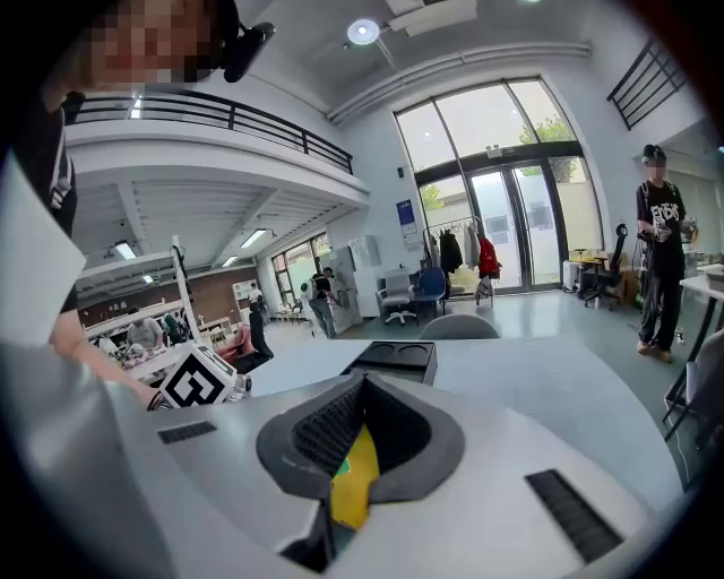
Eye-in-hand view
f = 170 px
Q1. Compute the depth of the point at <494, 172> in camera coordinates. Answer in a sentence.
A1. Its depth is about 2.34 meters.

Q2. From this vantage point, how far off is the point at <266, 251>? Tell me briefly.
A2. Approximately 4.93 meters.

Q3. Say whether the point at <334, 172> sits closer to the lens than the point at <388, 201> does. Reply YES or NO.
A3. YES.

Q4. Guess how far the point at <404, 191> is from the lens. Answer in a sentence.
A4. The point at <404, 191> sits about 3.05 meters away.

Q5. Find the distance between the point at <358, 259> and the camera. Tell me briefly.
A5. About 3.52 meters from the camera.

